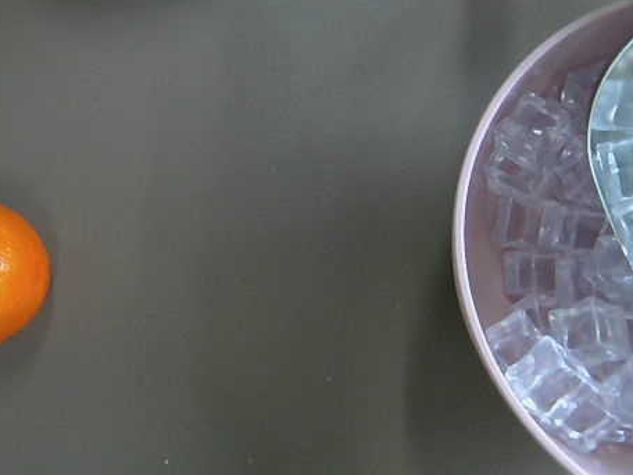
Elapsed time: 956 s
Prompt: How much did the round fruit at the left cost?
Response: I can't tell its price from a photo.

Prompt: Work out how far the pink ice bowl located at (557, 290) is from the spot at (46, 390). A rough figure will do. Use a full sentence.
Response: The spot at (46, 390) lies at a distance from the pink ice bowl located at (557, 290) of about 25 cm.

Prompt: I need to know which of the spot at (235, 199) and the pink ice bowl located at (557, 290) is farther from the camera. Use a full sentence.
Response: When the spot at (235, 199) and the pink ice bowl located at (557, 290) are compared by camera distance, the farther is the spot at (235, 199).

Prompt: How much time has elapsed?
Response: 956 s

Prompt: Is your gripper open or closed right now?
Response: Can't tell; no fingers are clearly visible

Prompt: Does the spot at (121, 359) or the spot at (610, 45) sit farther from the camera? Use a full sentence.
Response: In terms of distance to the camera, between the spot at (121, 359) and the spot at (610, 45) the larger belongs to the spot at (121, 359).

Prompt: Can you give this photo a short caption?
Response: Orange fruit and pink bowl of clear cubes

